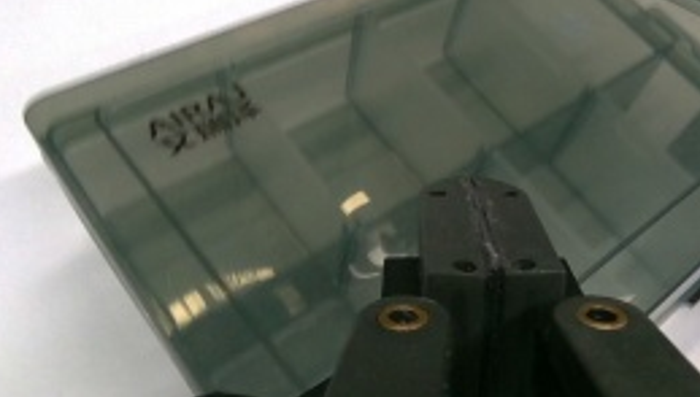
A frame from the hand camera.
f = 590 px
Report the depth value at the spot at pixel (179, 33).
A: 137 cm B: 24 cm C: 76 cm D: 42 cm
B
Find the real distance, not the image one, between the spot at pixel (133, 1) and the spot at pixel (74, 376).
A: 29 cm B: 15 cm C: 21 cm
B
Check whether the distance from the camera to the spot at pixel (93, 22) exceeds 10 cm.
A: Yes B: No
A
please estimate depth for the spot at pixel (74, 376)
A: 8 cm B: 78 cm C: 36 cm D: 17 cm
D
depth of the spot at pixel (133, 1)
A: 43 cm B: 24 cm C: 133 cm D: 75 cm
B
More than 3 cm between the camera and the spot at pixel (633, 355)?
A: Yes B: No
A
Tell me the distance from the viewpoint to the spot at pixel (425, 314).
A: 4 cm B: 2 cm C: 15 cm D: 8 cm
D
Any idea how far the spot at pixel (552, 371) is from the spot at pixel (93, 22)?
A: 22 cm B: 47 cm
A
